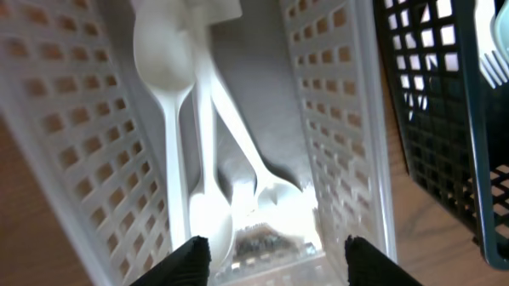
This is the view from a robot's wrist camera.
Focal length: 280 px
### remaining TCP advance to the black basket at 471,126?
0.043 metres

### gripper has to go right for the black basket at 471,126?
Yes

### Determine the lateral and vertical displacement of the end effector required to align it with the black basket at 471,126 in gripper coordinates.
Right 0.087 metres / up 0.030 metres

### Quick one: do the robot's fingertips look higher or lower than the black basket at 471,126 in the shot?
Lower

